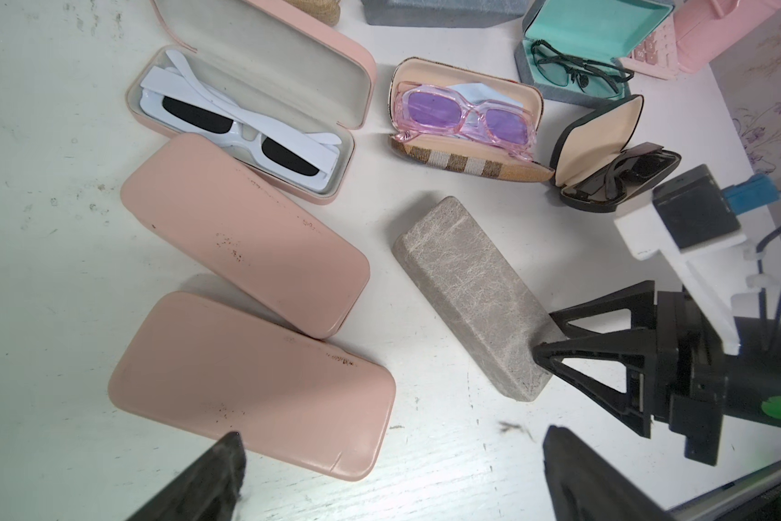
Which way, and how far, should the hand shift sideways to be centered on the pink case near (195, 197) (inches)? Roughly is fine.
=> left by 6
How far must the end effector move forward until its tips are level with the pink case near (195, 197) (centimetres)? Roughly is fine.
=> 15
